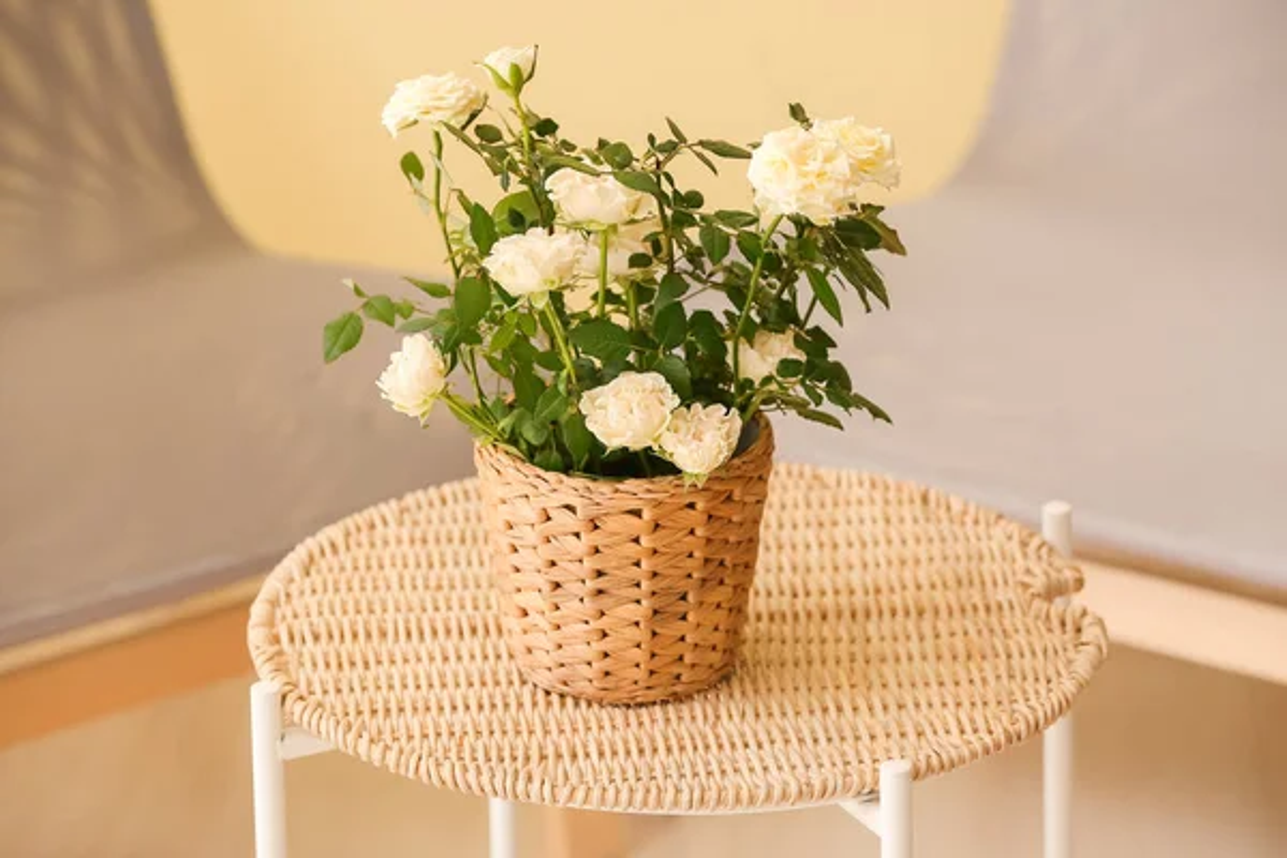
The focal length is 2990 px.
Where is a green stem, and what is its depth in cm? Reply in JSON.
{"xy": [751, 297], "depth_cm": 136.4}
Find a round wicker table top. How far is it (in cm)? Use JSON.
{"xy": [764, 736], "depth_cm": 139.7}
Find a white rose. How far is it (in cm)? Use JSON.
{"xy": [597, 200], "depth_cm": 131.6}
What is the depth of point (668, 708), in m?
1.422
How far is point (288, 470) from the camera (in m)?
1.892
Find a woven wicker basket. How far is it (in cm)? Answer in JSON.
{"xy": [625, 573], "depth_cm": 137.6}
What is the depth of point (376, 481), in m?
1.896
